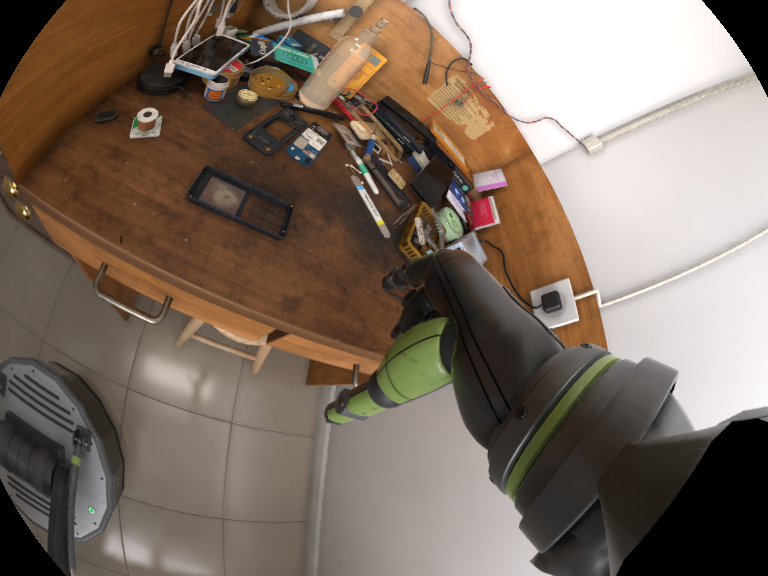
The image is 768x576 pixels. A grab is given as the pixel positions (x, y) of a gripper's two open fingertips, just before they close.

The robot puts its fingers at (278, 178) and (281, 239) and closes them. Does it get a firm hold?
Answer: No

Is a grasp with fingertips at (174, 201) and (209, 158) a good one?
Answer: No

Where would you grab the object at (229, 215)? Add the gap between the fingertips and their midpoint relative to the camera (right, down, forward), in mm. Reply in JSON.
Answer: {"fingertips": [[229, 229], [252, 181]], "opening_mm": 73, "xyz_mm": [-156, -93, 244]}

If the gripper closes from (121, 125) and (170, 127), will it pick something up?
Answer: Yes

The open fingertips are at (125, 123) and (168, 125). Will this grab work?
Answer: Yes

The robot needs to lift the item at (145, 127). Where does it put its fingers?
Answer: [[128, 126], [164, 122]]

